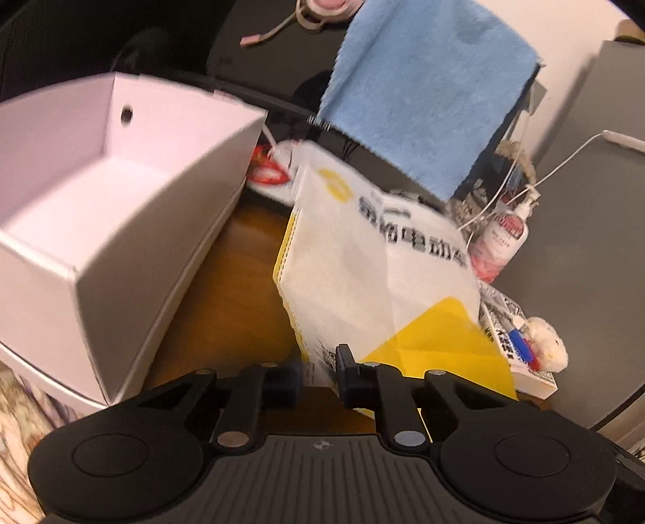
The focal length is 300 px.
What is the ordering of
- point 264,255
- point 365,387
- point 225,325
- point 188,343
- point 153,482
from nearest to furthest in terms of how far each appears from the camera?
1. point 153,482
2. point 365,387
3. point 188,343
4. point 225,325
5. point 264,255

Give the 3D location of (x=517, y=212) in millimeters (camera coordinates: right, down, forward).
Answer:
(332, -117, 424)

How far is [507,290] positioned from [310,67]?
52.9cm

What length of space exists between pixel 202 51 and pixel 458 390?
54.9cm

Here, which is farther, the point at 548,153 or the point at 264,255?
the point at 548,153

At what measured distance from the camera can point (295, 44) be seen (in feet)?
1.169

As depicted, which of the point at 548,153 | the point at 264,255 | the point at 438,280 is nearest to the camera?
the point at 264,255

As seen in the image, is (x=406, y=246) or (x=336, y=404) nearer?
(x=336, y=404)

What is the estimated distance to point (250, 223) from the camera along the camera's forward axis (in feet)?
1.046

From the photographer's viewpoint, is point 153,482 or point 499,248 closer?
point 153,482

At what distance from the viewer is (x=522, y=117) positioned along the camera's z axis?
1.642 feet

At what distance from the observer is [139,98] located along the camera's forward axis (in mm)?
252

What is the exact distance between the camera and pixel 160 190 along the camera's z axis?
0.100 m

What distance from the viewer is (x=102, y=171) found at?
0.873 ft

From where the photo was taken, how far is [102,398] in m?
0.093

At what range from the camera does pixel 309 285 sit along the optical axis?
20.8 centimetres

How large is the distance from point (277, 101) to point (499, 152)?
0.437 metres

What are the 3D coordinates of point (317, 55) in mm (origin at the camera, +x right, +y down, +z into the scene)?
(-9, -350, 369)

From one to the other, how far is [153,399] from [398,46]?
50.6 centimetres

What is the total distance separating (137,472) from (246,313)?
0.613 ft

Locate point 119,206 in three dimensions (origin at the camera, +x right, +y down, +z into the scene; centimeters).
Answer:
(-20.2, -7.5, 24.2)

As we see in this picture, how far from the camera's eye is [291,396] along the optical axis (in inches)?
3.83

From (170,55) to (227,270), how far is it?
392 millimetres
